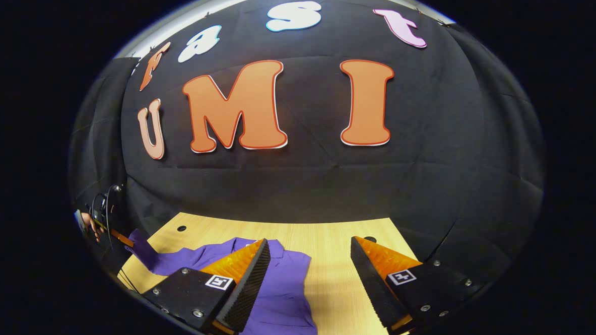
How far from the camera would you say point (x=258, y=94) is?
About 39 cm.
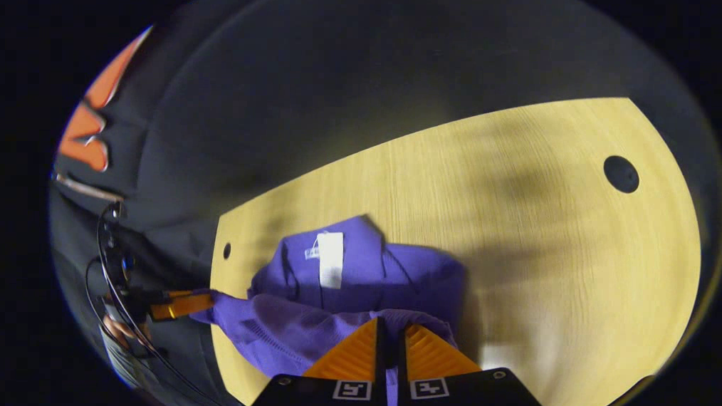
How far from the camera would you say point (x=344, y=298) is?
About 28 cm.
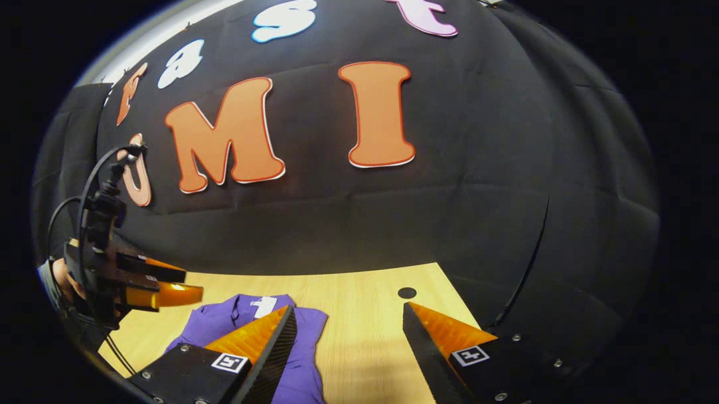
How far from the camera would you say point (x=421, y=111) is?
About 44 cm.
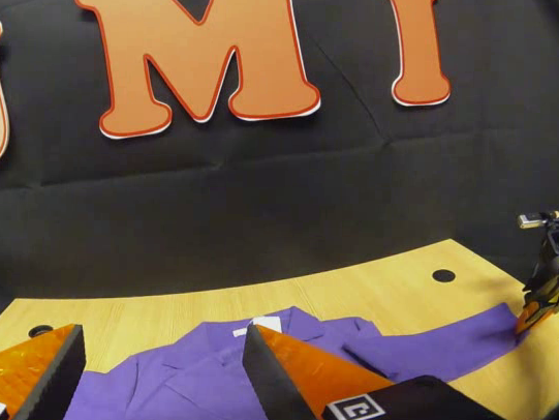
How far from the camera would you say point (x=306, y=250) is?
About 71 cm.
